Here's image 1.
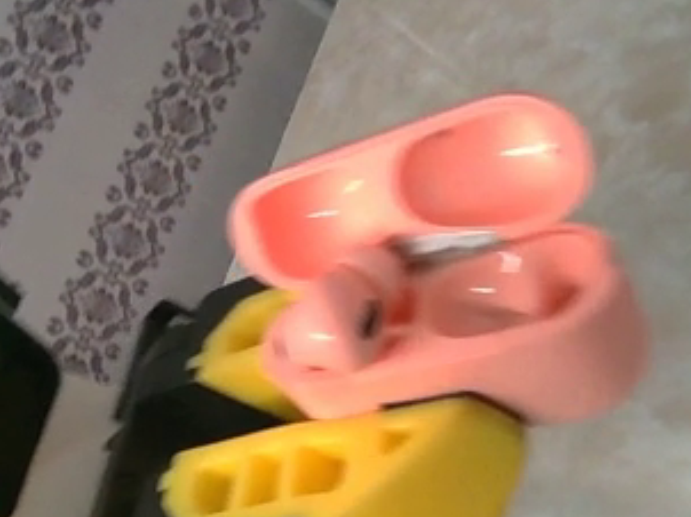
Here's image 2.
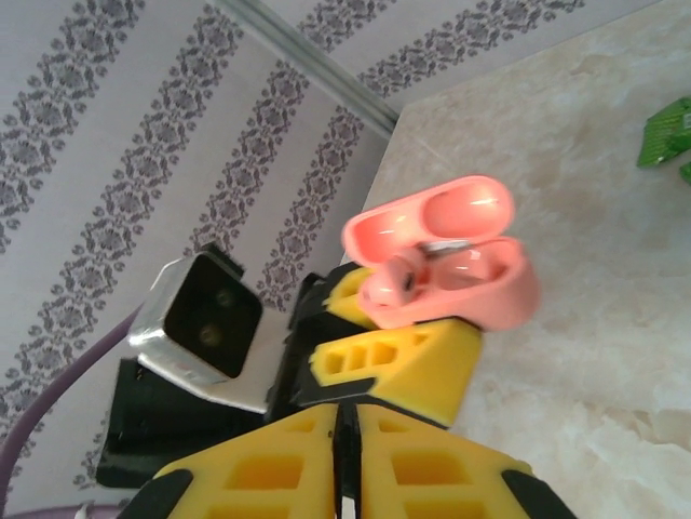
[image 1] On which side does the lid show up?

Right.

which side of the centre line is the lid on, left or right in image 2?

Right.

